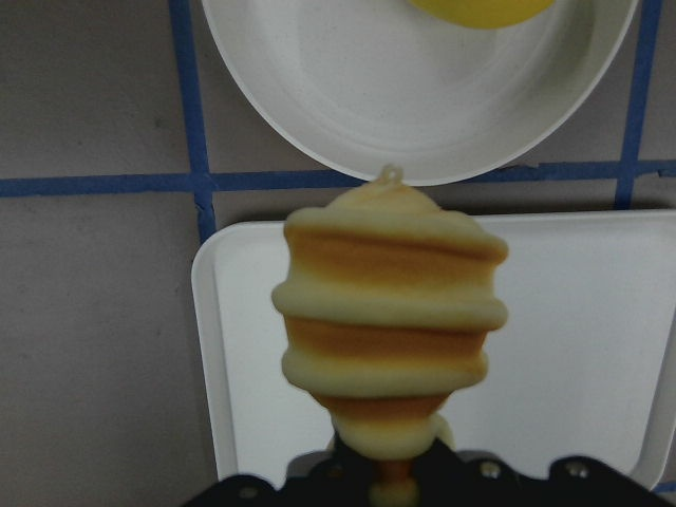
- Please compute the straight-line distance between the surface at <617, 312> and the surface at <648, 58>.
- ~14.7 cm
- What is the distance between the camera and the surface at <451, 325>?
- ~11.5 cm
- If I drew a straight line from the surface at <401, 71> to the surface at <451, 325>, how long would it be?
- ~17.1 cm
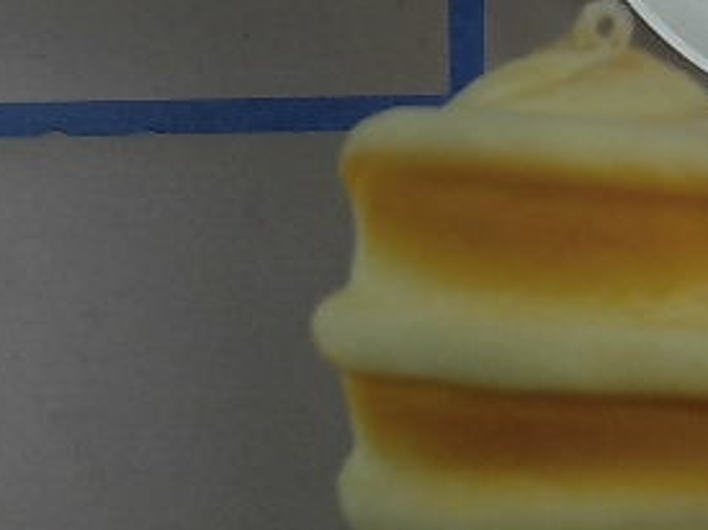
- Please compute the straight-line distance between the surface at <140, 37> and the surface at <632, 147>.
- ~24.2 cm
- What is the distance between the camera and the surface at <328, 99>?
- ~33.8 cm
- If I drew a straight line from the surface at <614, 255> to the surface at <328, 99>, how long would it be?
- ~22.9 cm
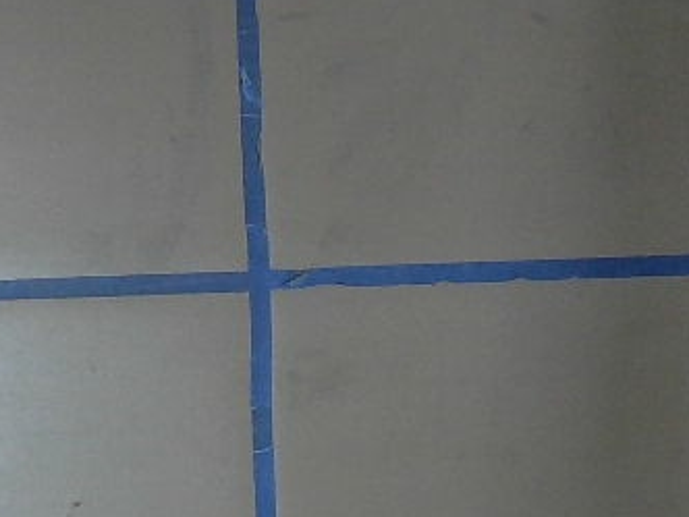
- Please compute the straight-line distance between the surface at <374, 426> and the surface at <663, 133>.
- ~19.1 cm
- What is the distance between the camera and the surface at <478, 200>?
- ~45.6 cm
- If I drew a straight line from the surface at <254, 121> to the surface at <467, 106>, how long would it be?
- ~9.8 cm
